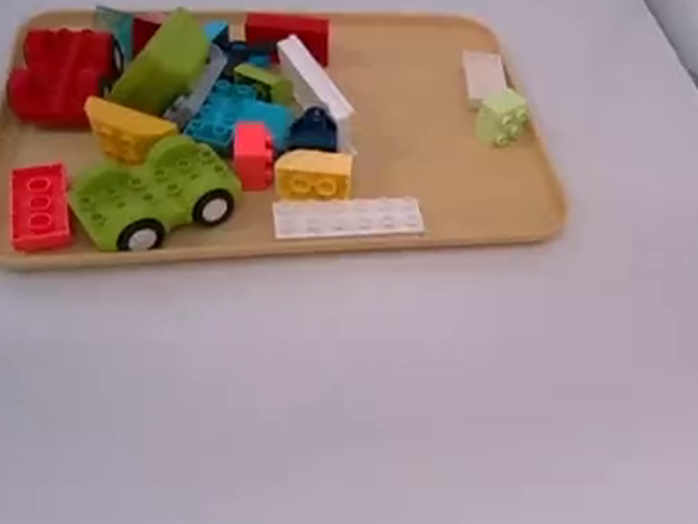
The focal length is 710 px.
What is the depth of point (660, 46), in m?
0.672
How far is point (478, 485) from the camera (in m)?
0.373
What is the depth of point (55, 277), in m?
0.415
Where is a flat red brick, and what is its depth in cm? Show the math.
Location: (42, 205)
Endpoints: (10, 211), (67, 205)
Apparent span = sqrt((67 - 10)**2 + (211 - 205)**2) = 57 px
Real span ~ 3.3 cm
Depth = focal length * real span / apparent span = 710 * 3.3 / 57 = 41.1 cm
